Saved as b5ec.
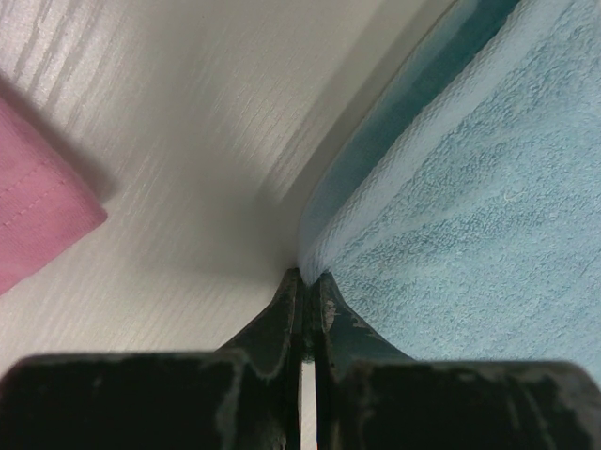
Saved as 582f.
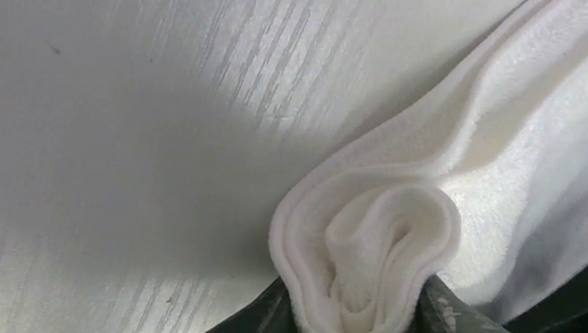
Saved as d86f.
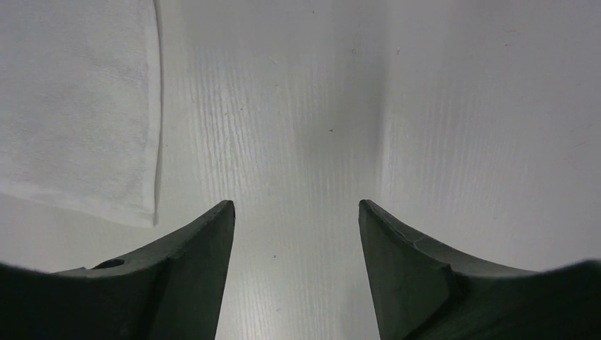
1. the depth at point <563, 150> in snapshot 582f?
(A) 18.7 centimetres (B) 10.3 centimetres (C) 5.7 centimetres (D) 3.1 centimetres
A
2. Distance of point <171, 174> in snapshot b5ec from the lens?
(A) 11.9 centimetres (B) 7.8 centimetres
A
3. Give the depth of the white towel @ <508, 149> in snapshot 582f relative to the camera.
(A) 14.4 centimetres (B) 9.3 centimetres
A
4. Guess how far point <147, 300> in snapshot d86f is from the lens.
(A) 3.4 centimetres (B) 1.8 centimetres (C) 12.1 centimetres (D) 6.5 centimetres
D
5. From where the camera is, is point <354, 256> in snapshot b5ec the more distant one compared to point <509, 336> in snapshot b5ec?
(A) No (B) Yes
A
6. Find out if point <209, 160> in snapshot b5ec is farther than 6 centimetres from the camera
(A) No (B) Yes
B
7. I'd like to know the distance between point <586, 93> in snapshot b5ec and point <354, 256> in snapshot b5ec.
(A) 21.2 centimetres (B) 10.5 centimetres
B
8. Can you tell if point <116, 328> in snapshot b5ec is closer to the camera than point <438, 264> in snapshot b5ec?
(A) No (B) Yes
B
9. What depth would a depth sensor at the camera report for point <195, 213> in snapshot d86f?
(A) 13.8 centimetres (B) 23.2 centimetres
B
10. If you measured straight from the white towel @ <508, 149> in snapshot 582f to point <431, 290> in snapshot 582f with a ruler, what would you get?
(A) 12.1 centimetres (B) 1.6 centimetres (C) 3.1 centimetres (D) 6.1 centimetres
D
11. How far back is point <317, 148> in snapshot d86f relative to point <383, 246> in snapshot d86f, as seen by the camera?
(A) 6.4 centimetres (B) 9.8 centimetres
B
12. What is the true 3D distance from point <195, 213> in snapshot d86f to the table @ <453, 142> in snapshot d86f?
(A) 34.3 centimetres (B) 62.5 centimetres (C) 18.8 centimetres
C
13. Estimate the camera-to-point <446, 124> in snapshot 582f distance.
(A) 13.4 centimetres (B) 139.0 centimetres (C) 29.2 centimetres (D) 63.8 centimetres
A
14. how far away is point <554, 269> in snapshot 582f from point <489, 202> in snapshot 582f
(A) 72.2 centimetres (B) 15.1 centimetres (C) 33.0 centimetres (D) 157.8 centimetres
B
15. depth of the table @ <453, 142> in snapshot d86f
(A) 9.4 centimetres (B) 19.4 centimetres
B
